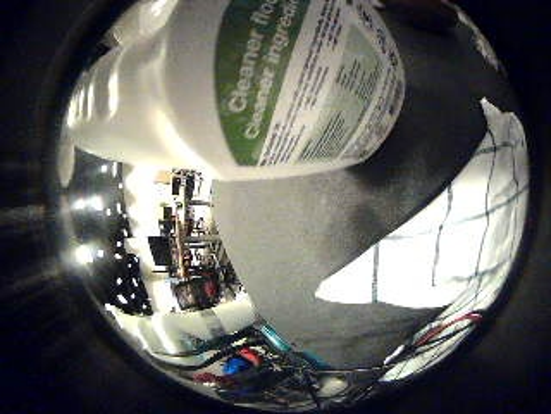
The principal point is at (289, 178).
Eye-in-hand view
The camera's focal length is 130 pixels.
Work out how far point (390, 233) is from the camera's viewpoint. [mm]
87 millimetres
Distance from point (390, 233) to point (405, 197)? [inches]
1.3 inches
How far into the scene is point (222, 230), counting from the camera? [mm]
288 millimetres
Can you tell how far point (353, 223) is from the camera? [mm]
111 millimetres
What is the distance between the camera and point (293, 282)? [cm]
13.7 centimetres
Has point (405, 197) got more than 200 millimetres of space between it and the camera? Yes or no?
no
